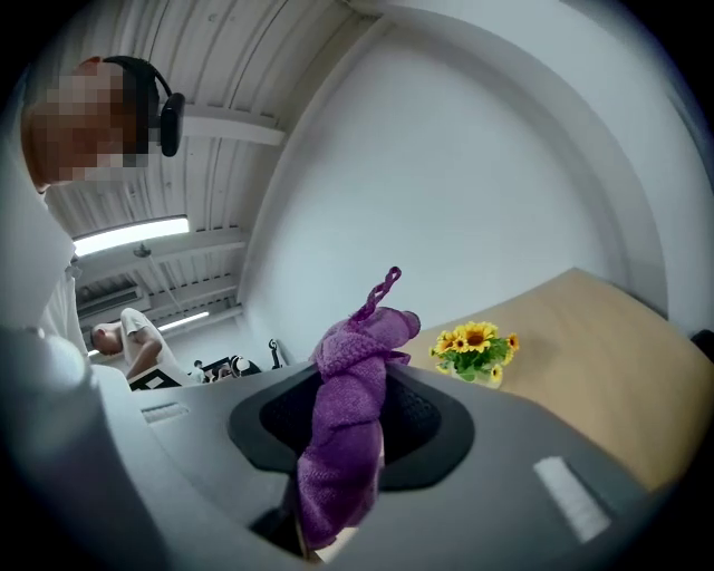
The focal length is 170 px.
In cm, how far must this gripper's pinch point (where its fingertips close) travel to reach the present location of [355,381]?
2.9

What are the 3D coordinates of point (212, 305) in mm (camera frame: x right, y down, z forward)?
(-3798, 566, 3576)

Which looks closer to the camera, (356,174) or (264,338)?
(356,174)

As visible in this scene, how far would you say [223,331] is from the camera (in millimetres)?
3564

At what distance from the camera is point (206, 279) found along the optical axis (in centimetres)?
281.2

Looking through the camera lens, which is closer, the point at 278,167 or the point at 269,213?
the point at 278,167

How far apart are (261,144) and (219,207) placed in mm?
973

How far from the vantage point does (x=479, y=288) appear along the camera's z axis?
0.690 m

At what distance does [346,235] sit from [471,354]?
989mm

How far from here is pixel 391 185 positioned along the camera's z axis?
32.66 inches

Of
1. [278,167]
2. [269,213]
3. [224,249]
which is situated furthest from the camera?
[224,249]

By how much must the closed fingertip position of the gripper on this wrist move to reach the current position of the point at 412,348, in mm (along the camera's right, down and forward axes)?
(277, 273, 683)

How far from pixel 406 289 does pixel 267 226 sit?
1.739 meters

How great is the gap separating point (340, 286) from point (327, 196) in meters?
0.668

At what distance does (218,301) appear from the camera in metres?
3.691

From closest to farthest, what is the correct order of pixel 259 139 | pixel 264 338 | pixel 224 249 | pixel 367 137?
pixel 367 137
pixel 259 139
pixel 224 249
pixel 264 338

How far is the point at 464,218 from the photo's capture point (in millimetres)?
656

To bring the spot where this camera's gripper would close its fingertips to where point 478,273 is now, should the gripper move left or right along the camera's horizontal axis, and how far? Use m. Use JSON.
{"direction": "right", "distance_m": 0.559}

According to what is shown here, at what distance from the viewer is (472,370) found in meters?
0.286

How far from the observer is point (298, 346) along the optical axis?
208.0cm

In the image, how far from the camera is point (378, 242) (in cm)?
97.4

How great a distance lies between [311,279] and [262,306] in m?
1.630

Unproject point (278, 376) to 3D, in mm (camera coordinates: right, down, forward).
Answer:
(-38, 45, 71)

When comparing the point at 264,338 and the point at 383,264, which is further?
the point at 264,338

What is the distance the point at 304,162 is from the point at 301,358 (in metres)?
2.255

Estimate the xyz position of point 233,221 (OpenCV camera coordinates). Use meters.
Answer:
(-1.781, -0.890, 2.013)

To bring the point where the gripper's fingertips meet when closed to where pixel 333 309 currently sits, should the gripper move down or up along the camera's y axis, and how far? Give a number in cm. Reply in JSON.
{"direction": "down", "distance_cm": 16.9}
